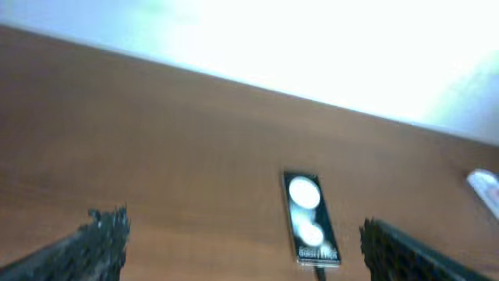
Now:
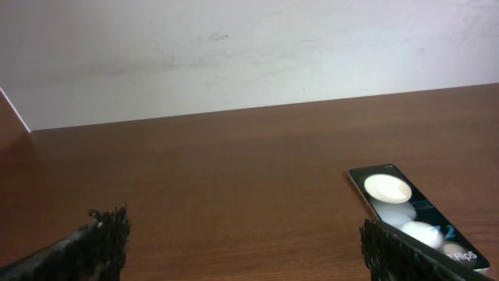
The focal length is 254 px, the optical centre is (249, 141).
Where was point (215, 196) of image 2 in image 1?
[168, 163]
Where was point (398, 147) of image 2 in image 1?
[326, 159]
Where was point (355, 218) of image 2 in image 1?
[275, 213]
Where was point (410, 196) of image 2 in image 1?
[317, 204]
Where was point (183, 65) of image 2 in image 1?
[165, 14]
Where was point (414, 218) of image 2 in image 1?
[313, 222]
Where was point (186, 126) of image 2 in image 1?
[153, 77]
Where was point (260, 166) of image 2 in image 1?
[213, 144]
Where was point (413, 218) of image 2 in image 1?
[312, 221]
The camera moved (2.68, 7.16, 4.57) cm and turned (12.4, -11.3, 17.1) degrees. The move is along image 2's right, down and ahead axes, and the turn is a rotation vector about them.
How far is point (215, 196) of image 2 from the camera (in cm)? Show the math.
Same point in image 1: (168, 163)
Lens distortion: small
Without the rotation = (168, 163) rotated by (-12.4, 11.3, -17.1) degrees = (236, 234)
Disparity in y = 234 - 196 = 38 px
Pixels from centre = 234 - 141 = 93 px
Depth = (focal length * move down - pixels from centre * move ahead) / disparity = (254 * 7.16 - 93 * 4.57) / 38 = (1818.64 - 425.01) / 38 = 1393.63 / 38 = 36.7 cm
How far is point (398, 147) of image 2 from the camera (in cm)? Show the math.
Same point in image 1: (326, 159)
Lens distortion: small
Without the rotation = (326, 159) rotated by (-12.4, 11.3, -17.1) degrees = (399, 185)
Disparity in y = 185 - 147 = 38 px
Pixels from centre = 185 - 141 = 44 px
Depth = (focal length * move down - pixels from centre * move ahead) / disparity = (254 * 7.16 - 44 * 4.57) / 38 = (1818.64 - 201.08) / 38 = 1617.56 / 38 = 42.6 cm
